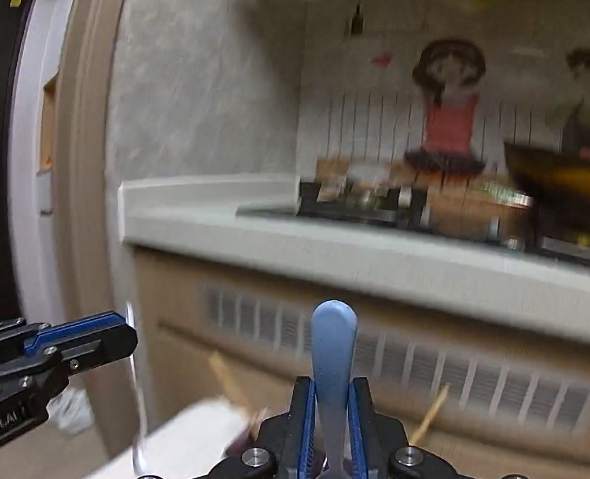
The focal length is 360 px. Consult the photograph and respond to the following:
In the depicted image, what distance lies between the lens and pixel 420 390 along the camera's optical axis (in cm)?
37.3

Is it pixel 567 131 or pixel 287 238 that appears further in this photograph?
pixel 567 131

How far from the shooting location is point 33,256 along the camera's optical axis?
59.07 inches

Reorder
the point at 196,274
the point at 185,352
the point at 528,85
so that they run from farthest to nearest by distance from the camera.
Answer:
the point at 528,85 → the point at 185,352 → the point at 196,274

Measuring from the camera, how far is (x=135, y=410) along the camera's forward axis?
0.679m

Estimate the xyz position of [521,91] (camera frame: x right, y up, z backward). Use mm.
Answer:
(544, 397, -704)

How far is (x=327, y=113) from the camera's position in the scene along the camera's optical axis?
1017 millimetres

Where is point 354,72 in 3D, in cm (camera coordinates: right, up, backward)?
(16.0, 49.2, -95.0)

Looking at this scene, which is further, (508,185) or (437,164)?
(437,164)

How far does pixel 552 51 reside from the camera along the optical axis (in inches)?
24.87

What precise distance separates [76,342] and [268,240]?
1.016 feet

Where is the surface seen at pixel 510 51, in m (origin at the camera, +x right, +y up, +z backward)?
(0.523, 0.510, -0.697)

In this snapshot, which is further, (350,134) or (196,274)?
(350,134)

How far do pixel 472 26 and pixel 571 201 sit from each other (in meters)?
0.612

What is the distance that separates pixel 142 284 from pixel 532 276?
659mm

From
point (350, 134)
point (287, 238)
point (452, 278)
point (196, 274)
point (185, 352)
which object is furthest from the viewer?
point (350, 134)

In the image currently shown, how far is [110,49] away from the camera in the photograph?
52.7cm

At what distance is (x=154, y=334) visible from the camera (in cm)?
67.3

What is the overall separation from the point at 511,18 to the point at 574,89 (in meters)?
0.247

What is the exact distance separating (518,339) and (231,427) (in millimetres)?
445

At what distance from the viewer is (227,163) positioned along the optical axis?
0.860 meters

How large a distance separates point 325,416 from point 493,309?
0.259 metres

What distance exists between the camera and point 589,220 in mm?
412
